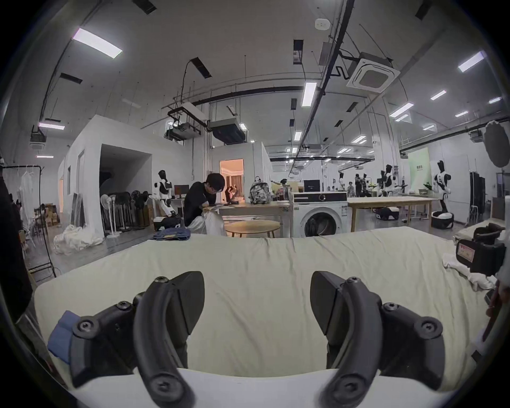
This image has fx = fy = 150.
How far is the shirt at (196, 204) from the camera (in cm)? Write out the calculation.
Physical size ~ 28.8 cm
Opposite edges: (187, 193), (202, 212)
Size in pixels = sqrt((202 - 187)**2 + (212 - 193)**2) = 24 px
Distance = focal length * physical size / size in pixels = 150 * 28.8 / 24 = 180.0 cm
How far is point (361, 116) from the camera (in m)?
5.630
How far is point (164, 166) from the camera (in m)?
4.800
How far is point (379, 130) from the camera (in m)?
4.700
